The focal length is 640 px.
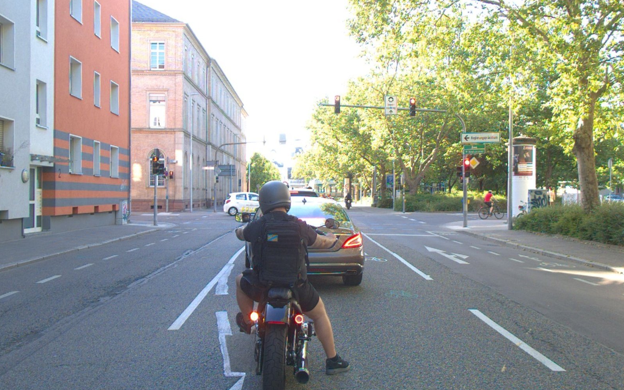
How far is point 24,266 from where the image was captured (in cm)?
1404

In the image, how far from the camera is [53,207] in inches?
863

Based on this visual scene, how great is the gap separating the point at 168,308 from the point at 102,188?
19.7 m

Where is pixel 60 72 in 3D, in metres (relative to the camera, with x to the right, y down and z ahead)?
(-8.78, -4.08, 22.18)

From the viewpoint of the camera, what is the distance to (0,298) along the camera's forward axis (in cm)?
967

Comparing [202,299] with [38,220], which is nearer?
[202,299]

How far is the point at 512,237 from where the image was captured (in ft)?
73.8

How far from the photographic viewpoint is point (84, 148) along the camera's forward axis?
81.1ft

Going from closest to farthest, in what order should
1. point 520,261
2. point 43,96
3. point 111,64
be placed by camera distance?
point 520,261, point 43,96, point 111,64

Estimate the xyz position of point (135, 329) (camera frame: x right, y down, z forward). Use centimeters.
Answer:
(-201, 147, 726)

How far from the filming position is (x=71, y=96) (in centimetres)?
2320

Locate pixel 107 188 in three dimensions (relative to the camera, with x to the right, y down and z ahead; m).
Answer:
(-8.89, -0.26, 27.58)

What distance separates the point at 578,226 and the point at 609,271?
24.2ft

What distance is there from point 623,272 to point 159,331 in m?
10.4

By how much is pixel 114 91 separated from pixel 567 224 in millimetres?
20268

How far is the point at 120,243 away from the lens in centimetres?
2042

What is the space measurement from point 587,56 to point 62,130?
18.1 meters

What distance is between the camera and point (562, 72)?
16878 mm

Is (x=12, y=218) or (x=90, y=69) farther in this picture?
(x=90, y=69)

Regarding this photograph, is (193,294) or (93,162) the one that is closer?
(193,294)

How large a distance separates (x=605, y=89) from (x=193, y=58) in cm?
3854

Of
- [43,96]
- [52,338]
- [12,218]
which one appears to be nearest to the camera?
[52,338]

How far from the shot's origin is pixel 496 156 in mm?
62975
